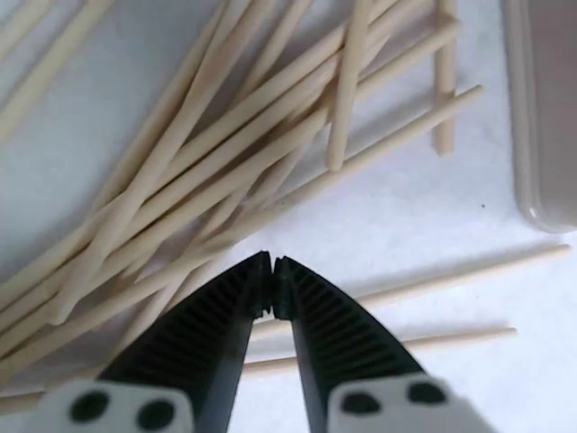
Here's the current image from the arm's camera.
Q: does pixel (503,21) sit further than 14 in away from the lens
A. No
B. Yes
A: A. No
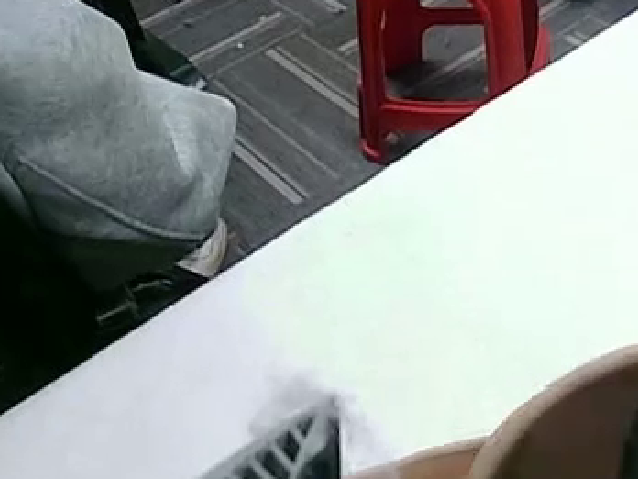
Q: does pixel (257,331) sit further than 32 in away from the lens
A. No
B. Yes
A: A. No
